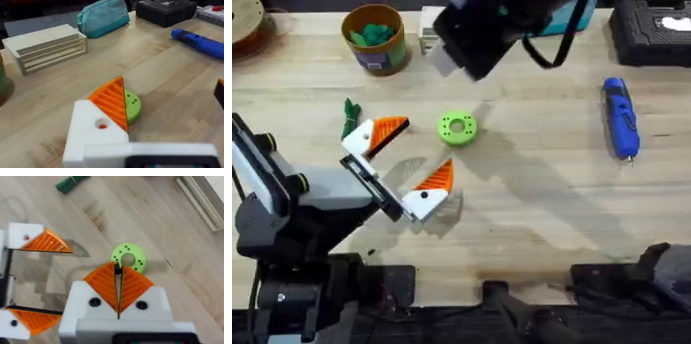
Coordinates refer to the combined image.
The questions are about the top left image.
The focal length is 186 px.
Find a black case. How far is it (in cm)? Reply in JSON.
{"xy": [165, 9], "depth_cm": 71.9}
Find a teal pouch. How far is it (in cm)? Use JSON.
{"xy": [103, 15], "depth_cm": 63.2}
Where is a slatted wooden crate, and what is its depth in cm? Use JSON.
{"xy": [46, 46], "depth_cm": 48.5}
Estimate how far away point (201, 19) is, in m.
0.827
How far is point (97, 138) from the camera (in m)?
0.116
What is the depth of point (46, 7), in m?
1.406
